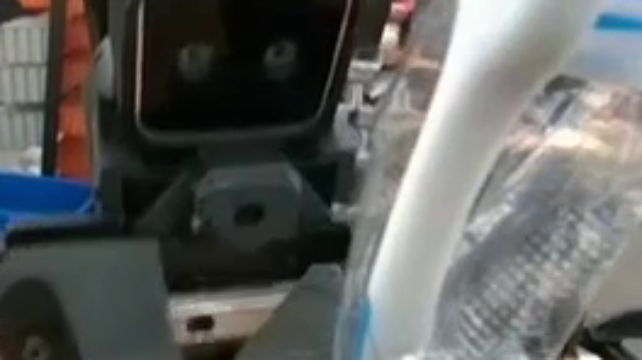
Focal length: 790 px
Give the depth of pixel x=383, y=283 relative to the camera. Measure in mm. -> Around 77 millimetres.
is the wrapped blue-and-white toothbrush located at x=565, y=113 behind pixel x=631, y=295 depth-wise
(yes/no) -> No.
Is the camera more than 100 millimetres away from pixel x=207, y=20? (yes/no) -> Yes.
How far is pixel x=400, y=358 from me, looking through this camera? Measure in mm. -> Around 79 millimetres.
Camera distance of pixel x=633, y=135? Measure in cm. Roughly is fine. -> Around 7 centimetres.
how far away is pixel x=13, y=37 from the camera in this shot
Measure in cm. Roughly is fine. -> Around 257 centimetres.
